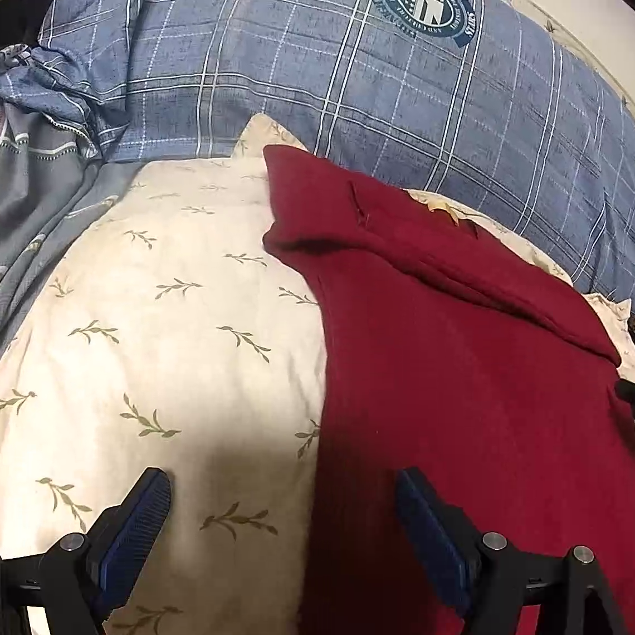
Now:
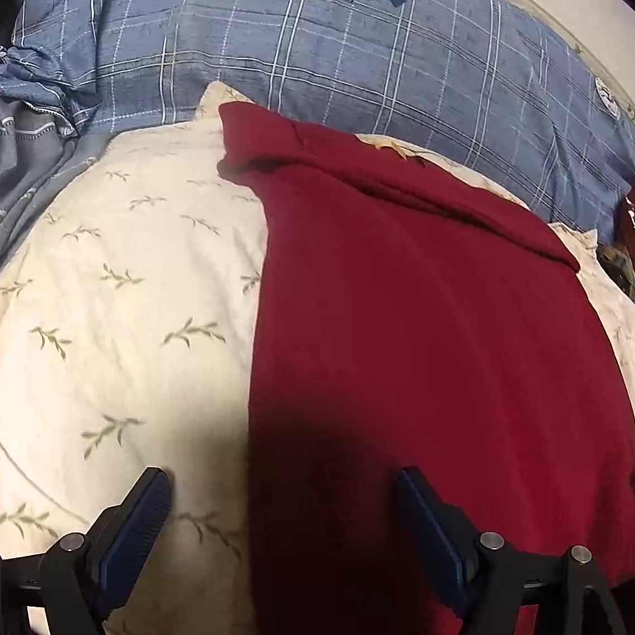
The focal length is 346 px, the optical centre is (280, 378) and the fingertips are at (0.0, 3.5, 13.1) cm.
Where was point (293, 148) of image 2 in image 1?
[354, 223]
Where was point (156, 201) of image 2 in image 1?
[188, 289]
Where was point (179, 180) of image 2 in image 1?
[215, 253]
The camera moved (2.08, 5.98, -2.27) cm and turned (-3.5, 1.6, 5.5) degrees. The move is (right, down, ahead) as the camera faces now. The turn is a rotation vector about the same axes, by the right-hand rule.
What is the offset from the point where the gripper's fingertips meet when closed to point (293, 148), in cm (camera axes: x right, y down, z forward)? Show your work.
Match in image 1: (354, 223)
Lens distortion: too large to triangulate
Depth by eye ≈ 22.1 cm
Right of the camera ≈ 1.0 cm
Down from the camera ≈ -17.6 cm
Offset = (right, down, depth) − fingertips = (1.0, -17.6, 22.1) − (0.0, 3.5, 13.1) = (1.0, -21.1, 9.0) cm
Is that point where the fingertips would close? no
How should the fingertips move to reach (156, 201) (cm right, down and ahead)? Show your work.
Match in image 1: (188, 289)
Lens distortion: too large to triangulate
Depth by eye ≈ 18.7 cm
Right of the camera ≈ -7.8 cm
Down from the camera ≈ -11.2 cm
Offset = (right, down, depth) − fingertips = (-7.8, -11.2, 18.7) − (0.0, 3.5, 13.1) = (-7.8, -14.7, 5.6) cm
Is that point where the fingertips would close? no
